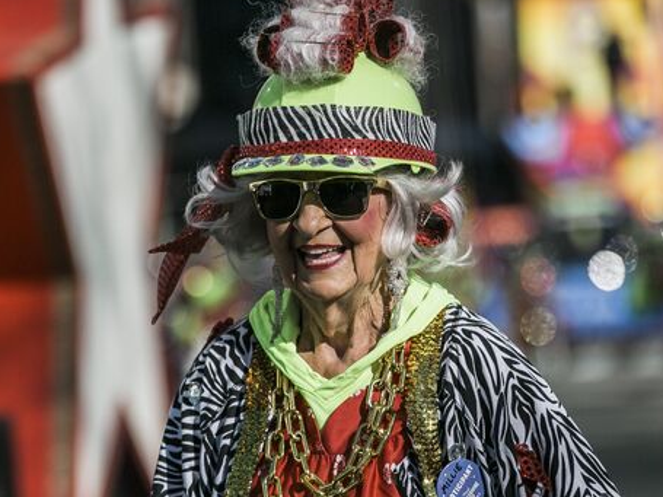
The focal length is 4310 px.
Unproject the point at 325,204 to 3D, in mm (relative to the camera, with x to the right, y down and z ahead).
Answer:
(-9, -71, 6957)

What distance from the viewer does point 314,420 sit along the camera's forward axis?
696 cm

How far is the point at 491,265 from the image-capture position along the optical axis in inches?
2151

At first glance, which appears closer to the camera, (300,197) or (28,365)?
(300,197)

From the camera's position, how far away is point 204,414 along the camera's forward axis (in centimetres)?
721

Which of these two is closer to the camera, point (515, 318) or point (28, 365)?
point (28, 365)

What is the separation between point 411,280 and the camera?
7163 millimetres

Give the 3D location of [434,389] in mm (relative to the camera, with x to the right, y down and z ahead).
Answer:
(164, 223, 6809)

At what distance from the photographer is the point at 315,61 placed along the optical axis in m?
6.92

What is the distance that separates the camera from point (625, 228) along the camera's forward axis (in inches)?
2414

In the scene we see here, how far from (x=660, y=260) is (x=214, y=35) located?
4945 cm

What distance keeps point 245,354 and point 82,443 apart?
460 inches

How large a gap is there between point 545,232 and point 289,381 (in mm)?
52146

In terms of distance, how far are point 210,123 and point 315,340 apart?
6896 cm

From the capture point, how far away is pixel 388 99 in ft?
23.1

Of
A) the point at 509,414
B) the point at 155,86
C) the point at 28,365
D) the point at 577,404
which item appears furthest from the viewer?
the point at 577,404

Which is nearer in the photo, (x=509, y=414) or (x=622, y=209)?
(x=509, y=414)

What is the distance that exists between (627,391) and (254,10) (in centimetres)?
1162

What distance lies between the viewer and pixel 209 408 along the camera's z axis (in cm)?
721

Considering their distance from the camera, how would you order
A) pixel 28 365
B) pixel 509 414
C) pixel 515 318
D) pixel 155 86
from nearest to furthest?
1. pixel 509 414
2. pixel 28 365
3. pixel 155 86
4. pixel 515 318

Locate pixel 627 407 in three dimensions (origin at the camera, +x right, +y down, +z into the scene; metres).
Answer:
(2.72, 1.46, 39.71)

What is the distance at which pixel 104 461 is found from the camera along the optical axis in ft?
64.4

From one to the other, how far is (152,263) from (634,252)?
20656 mm
